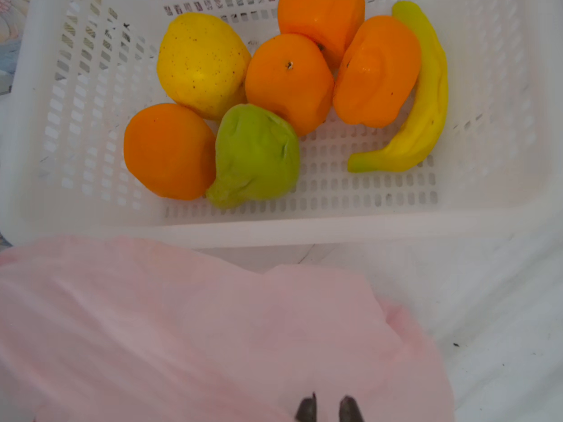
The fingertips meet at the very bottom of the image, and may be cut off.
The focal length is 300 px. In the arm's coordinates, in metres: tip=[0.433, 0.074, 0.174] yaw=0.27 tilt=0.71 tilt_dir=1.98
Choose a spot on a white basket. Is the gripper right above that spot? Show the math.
White basket: pixel (325, 230)
Where the gripper would land: (327, 419)
Gap right in the picture ~ -0.008 m
Gap up in the picture ~ 0.075 m
Picture right, in the arm's axes = (cos(yaw), sin(yaw)) = (cos(0.27), sin(0.27)) = (0.964, 0.267)
Picture up, in the arm's axes = (-sin(yaw), cos(yaw)) = (-0.267, 0.964)
Move = gap right * picture right + gap up * picture up = -0.008 * (0.964, 0.267) + 0.075 * (-0.267, 0.964) = (-0.028, 0.070) m
Goal = tip + move = (0.433, 0.074) + (-0.028, 0.070) = (0.405, 0.144) m
Length of the move = sqrt((-0.028)**2 + 0.070**2) = 0.075 m
Lined up (within 0.02 m)? 0.075 >= 0.02, so no
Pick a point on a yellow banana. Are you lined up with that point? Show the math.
Yellow banana: pixel (423, 103)
Where the gripper would land: (327, 419)
Gap right in the picture ~ 0.062 m
Gap up in the picture ~ 0.186 m
Picture right, in the arm's axes = (cos(yaw), sin(yaw)) = (cos(0.27), sin(0.27)) = (0.964, 0.267)
Picture up, in the arm's axes = (-sin(yaw), cos(yaw)) = (-0.267, 0.964)
Move = gap right * picture right + gap up * picture up = 0.062 * (0.964, 0.267) + 0.186 * (-0.267, 0.964) = (0.010, 0.196) m
Goal = tip + move = (0.433, 0.074) + (0.010, 0.196) = (0.443, 0.270) m
Length of the move = sqrt(0.010**2 + 0.196**2) = 0.196 m
Lined up (within 0.02 m)? 0.196 >= 0.02, so no
